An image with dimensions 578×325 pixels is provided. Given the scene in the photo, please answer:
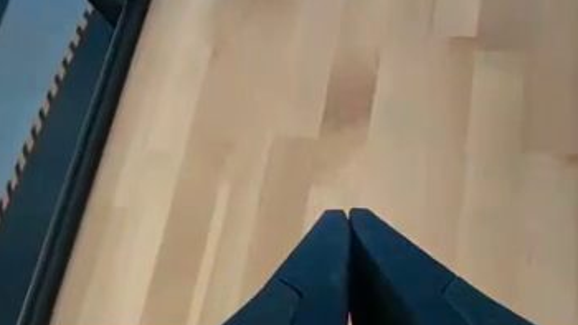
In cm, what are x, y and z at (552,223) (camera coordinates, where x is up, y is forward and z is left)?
(-5.2, 45.3, -22.4)

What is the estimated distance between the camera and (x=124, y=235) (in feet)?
1.817

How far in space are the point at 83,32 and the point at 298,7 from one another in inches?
55.32

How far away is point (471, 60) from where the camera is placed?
52.0 centimetres

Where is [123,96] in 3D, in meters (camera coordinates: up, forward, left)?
(0.077, 0.614, 0.192)

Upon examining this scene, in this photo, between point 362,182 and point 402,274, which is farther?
point 362,182

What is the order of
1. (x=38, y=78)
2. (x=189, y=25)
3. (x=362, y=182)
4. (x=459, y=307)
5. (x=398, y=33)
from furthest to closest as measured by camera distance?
1. (x=38, y=78)
2. (x=189, y=25)
3. (x=398, y=33)
4. (x=362, y=182)
5. (x=459, y=307)

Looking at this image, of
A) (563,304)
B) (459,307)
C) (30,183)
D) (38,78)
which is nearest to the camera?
(459,307)

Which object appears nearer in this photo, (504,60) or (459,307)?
(459,307)

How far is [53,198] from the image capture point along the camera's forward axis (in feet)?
5.180

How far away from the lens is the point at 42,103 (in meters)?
1.754

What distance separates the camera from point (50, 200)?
1581 mm

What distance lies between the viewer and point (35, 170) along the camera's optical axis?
163.7 centimetres

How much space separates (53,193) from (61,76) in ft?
1.340

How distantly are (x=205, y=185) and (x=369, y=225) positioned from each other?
46.4cm

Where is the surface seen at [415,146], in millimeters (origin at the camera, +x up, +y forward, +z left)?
(16, 507, -120)

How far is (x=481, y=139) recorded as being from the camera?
0.492 m

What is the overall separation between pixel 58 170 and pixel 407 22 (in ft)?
4.427

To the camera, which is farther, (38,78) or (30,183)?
(38,78)

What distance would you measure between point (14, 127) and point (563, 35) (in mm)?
1708

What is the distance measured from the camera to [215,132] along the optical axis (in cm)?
56.7

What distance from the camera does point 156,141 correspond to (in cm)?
58.2
